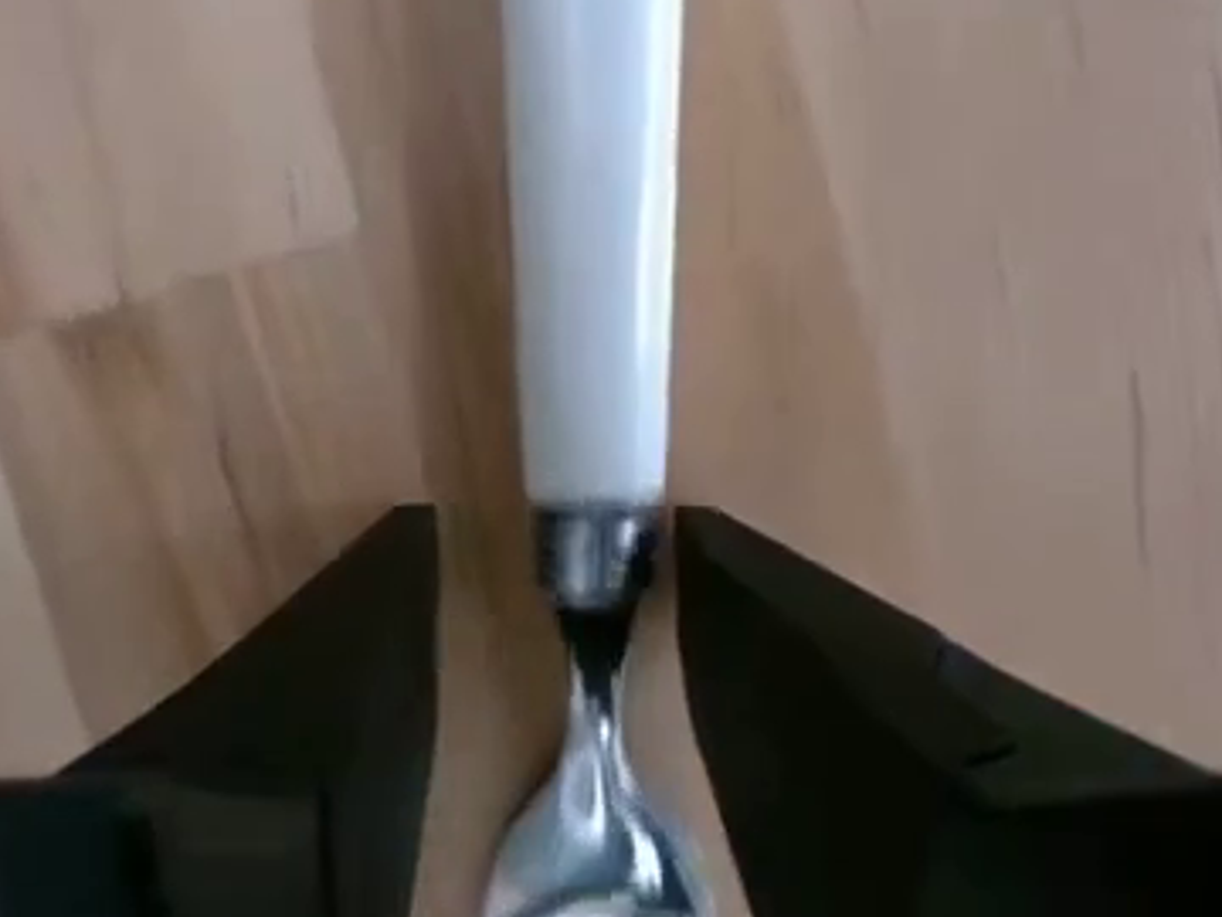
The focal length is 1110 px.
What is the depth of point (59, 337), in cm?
10.9
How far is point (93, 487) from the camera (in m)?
0.110
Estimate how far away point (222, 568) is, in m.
0.109
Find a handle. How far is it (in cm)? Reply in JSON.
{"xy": [609, 11], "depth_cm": 8.9}
